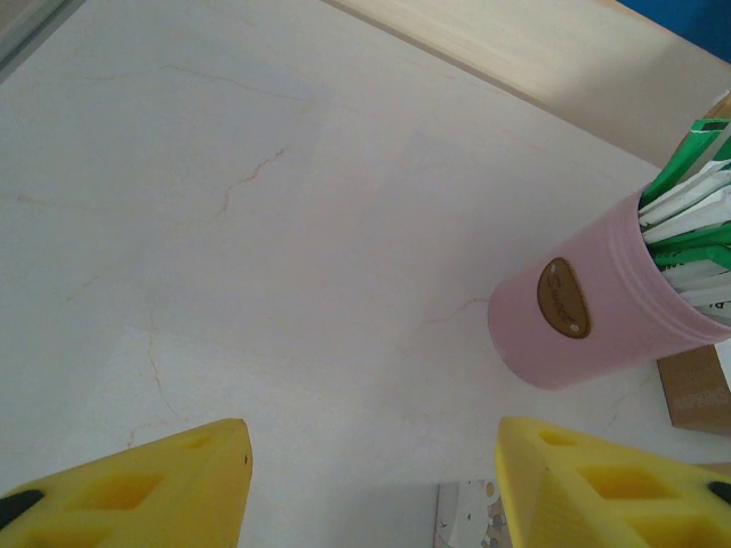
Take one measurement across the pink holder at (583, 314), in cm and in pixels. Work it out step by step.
Physical size ≈ 9.3 cm
Opposite edges: (553, 251), (632, 366)
Size in the image = sqrt((632 - 553)^2 + (366 - 251)^2) = 140 px
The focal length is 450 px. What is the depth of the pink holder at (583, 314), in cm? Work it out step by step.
Depth = focal length * physical size / size in the image = 450 * 9.3 / 140 = 29.9 cm
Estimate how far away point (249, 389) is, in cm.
29.5
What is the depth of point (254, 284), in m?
0.327
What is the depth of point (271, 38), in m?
0.442
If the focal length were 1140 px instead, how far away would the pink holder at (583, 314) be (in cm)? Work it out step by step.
Depth = focal length * physical size / size in the image = 1140 * 9.3 / 140 = 75.7 cm
